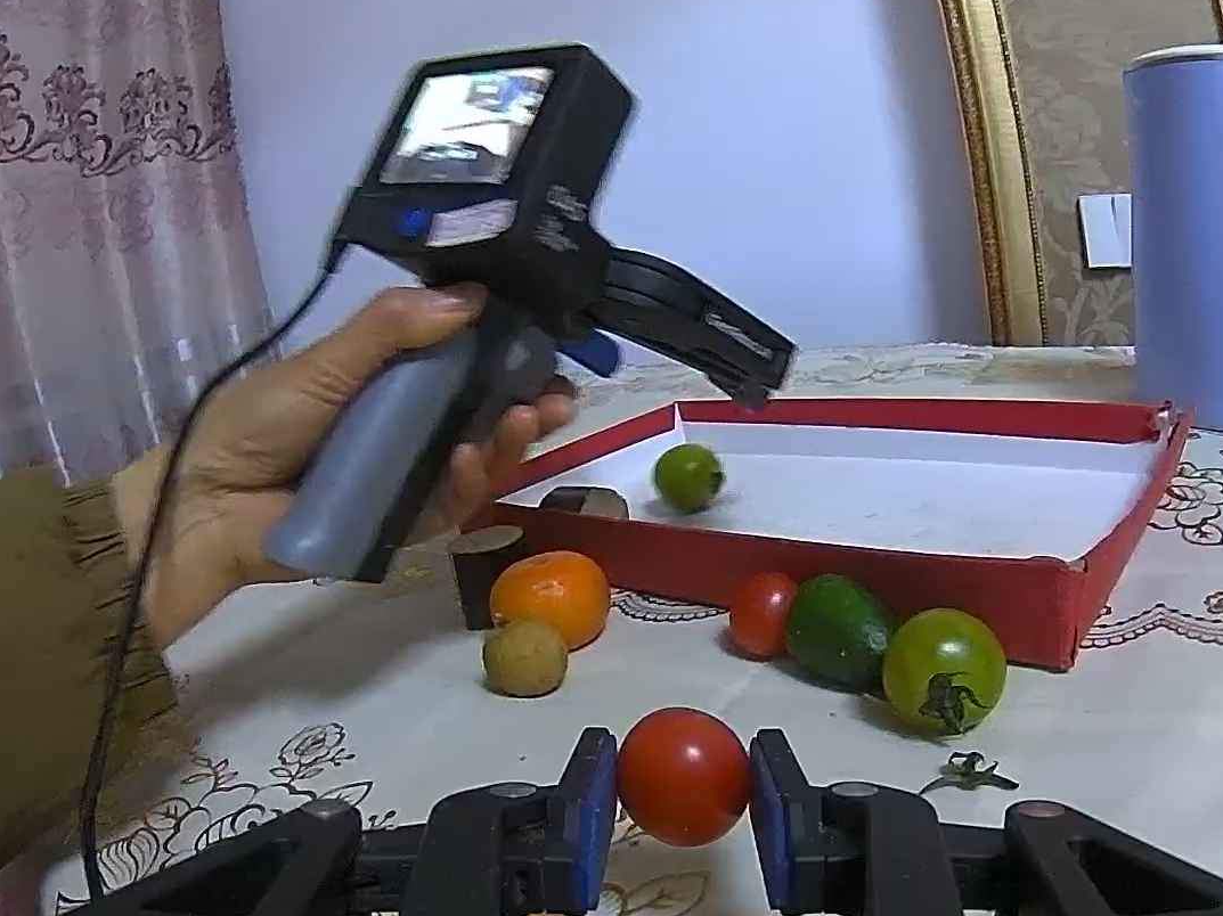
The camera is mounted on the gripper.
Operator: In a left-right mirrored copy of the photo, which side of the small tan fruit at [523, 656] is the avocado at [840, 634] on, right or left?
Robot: left
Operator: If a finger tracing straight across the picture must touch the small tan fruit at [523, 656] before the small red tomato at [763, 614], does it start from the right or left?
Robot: left
